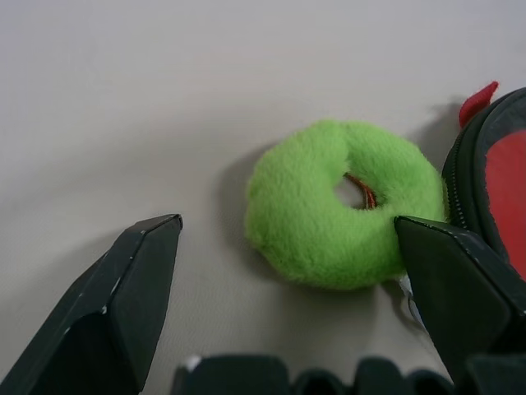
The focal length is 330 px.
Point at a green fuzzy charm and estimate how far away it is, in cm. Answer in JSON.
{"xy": [324, 243], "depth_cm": 8.9}
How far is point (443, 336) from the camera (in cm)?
7.5
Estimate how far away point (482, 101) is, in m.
0.14
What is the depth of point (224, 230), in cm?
10.8
